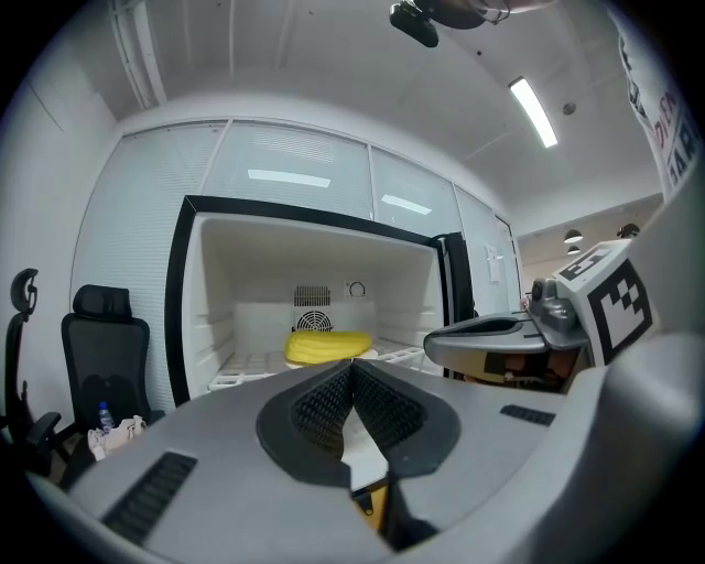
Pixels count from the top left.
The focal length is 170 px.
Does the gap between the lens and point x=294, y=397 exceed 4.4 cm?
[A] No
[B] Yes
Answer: B
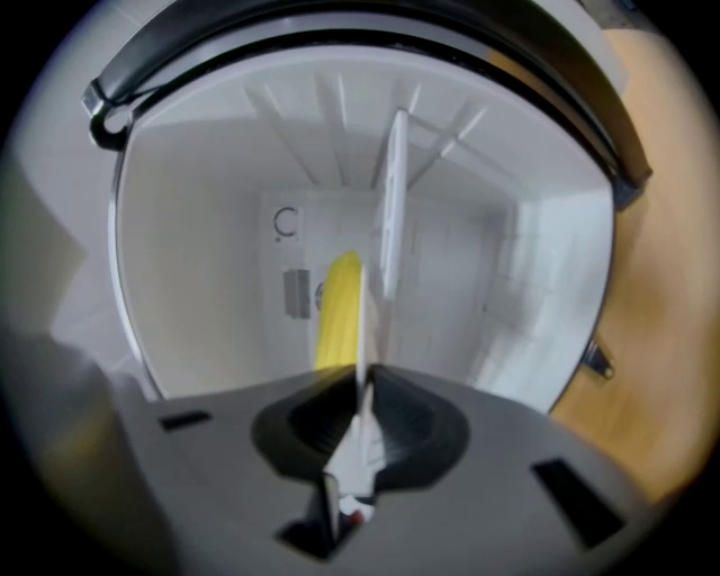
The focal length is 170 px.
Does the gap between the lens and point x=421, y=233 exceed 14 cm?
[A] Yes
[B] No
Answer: A
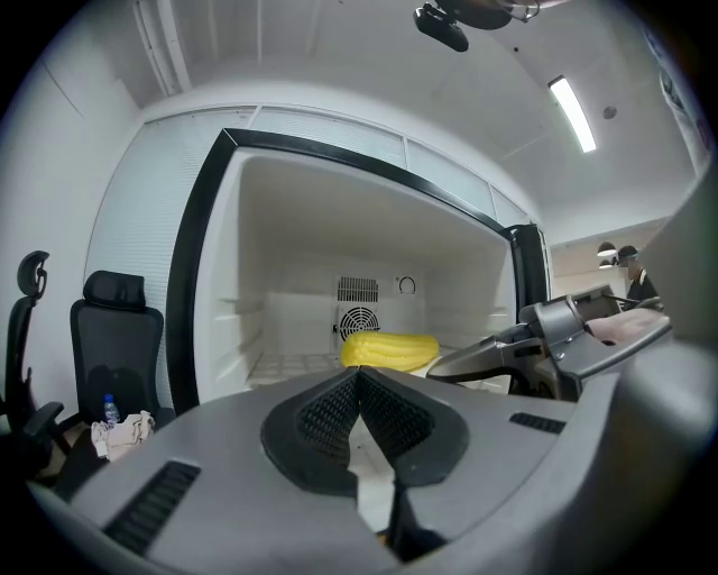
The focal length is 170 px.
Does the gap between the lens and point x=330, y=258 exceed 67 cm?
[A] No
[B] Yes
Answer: A
